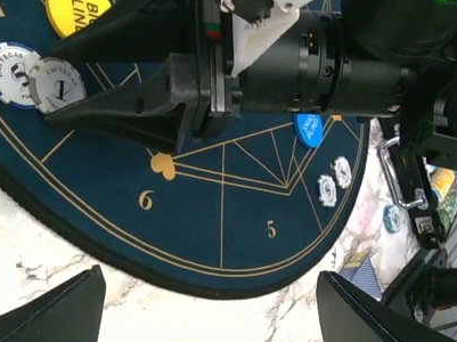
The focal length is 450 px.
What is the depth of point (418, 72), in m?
0.242
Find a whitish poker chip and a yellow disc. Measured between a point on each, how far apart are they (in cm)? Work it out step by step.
Whitish poker chip: pixel (9, 60), depth ≈ 26.1 cm
Yellow disc: pixel (74, 0), depth ≈ 29.5 cm
Difference in the image plane ≈ 5.9 cm
Depth difference = 29.5 − 26.1 = 3.4 cm
Distance = √(difference in the image plane² + depth difference²) = √(5.9² + 3.4²) = 6.8 cm
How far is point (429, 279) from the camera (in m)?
0.719
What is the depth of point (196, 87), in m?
0.201
